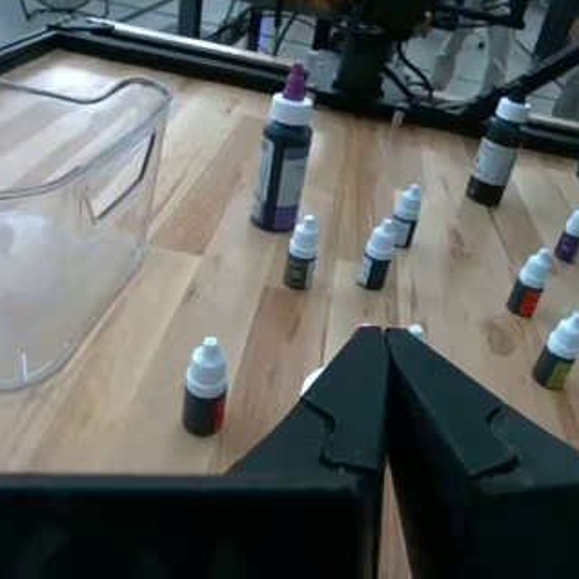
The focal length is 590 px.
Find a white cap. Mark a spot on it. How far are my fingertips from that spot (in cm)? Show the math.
Where the fingertips would meet: pixel (392, 360), depth ≈ 11.0 cm
White cap: pixel (210, 363), depth ≈ 24.9 cm
Forward = object depth - fingertip depth = 24.9 - 11.0 = 13.9 cm
Right of the fingertips ≈ -6.4 cm
Down from the fingertips ≈ 2.6 cm
Total distance = √(forward² + right² + down²) = √(13.9² + (-6.4)² + 2.6²) = 15.5 cm
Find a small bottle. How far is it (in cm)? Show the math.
Pixel: (558, 354)
Edges: (543, 385), (578, 314)
Size in the image = √((578 - 543)² + (385 - 314)²) = 79 px
Actual size ≈ 4.7 cm
Distance from the camera = focal length · actual size / size in the image = 590 · 4.7 / 79 = 35.1 cm
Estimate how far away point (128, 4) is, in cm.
386.6
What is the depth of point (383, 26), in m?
0.649
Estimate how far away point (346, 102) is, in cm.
70.3
